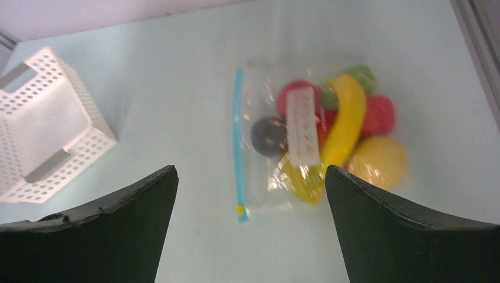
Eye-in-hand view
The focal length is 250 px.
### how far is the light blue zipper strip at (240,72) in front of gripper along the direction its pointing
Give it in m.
Roughly 0.350 m ahead of the tips.

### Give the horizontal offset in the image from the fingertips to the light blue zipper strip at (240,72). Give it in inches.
0.9 in left or so.

